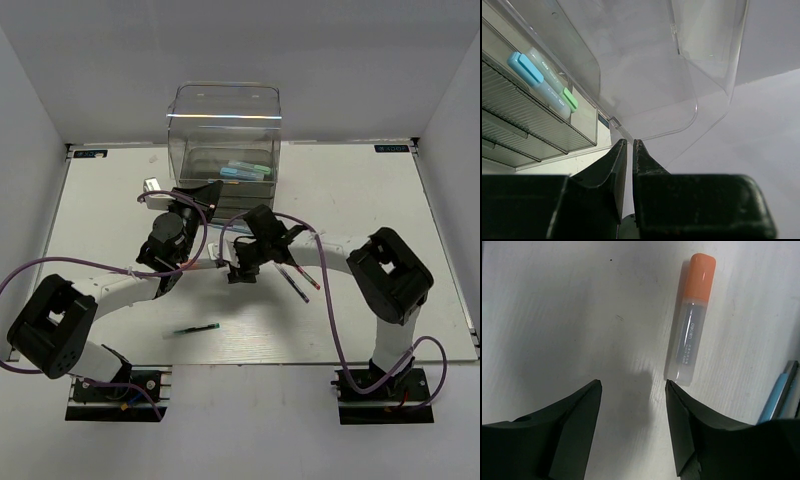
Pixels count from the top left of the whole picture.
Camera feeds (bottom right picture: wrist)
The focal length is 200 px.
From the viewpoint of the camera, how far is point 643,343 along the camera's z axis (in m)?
0.176

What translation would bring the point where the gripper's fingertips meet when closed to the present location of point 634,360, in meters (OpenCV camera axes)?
(0.001, -0.019, 0.025)

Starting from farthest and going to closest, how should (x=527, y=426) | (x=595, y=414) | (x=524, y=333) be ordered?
(x=524, y=333) > (x=595, y=414) > (x=527, y=426)

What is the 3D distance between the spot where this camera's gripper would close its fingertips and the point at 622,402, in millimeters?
32

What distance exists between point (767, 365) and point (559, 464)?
0.214 m

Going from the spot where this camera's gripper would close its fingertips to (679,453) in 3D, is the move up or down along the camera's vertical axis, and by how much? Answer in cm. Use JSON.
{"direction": "down", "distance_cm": 2.9}

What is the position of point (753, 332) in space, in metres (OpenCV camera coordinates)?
(0.116, -0.032, 0.200)

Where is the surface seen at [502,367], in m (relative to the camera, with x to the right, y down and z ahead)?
(-0.110, 0.003, 0.153)

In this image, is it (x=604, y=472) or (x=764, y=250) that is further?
(x=764, y=250)

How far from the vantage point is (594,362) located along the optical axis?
0.168 metres

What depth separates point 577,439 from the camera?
0.096 meters

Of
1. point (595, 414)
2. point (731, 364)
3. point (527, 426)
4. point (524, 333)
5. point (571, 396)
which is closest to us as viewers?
point (527, 426)

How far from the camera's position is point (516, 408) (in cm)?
15.6

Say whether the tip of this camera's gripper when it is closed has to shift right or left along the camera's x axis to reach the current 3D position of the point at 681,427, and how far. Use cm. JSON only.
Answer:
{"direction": "right", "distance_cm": 2.6}

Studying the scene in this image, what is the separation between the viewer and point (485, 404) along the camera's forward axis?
151 millimetres

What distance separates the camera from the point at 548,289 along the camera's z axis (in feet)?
0.519

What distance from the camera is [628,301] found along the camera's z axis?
0.172 metres

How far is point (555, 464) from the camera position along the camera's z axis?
72 mm

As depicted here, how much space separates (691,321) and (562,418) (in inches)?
5.29

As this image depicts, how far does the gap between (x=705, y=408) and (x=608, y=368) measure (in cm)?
9.9

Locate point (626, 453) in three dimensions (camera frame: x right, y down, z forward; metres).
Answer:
(-0.013, 0.082, 0.176)

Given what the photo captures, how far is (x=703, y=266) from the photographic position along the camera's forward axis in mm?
166

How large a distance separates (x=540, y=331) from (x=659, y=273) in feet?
0.380

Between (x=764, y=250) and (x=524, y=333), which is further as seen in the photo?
(x=764, y=250)

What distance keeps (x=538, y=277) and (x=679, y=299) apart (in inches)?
4.81

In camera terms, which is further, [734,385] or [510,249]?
[734,385]

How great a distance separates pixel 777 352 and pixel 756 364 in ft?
0.098
